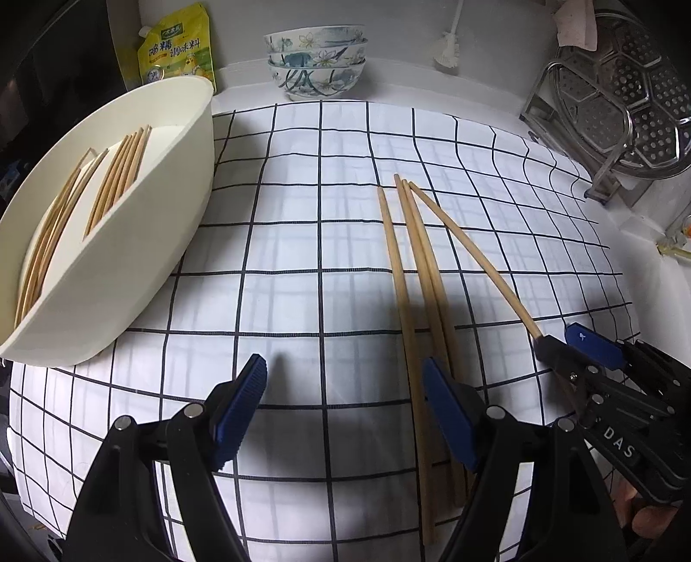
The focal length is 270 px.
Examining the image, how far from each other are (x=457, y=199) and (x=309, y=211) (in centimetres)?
12.5

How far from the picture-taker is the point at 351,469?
111 millimetres

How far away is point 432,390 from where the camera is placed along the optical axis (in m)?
0.102

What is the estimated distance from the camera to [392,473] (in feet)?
0.364

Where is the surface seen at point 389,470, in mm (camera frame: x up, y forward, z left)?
(-93, 111, -23)

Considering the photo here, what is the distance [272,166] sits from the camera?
0.199 m

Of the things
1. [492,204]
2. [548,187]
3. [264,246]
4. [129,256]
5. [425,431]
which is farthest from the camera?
[548,187]

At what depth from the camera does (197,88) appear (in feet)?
0.485

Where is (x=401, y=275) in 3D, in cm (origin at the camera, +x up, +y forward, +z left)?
(0.9, 16.3, -3.5)

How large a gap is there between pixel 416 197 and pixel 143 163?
0.247 metres

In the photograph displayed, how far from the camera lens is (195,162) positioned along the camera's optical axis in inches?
4.83

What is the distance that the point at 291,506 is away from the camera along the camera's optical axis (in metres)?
0.098

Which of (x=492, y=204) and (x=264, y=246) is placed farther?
(x=492, y=204)

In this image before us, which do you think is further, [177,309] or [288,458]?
[177,309]

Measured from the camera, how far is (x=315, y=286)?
15.5 cm

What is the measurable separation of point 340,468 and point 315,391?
0.141 feet

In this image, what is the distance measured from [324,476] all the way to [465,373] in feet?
0.317

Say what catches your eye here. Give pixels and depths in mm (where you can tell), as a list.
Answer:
- oval tub (143, 242): 100 mm
- stacked bowls (318, 61)
- seasoning pouch (177, 48)
- chopsticks (415, 242): 173 mm
- white cloth (302, 260): 163 mm
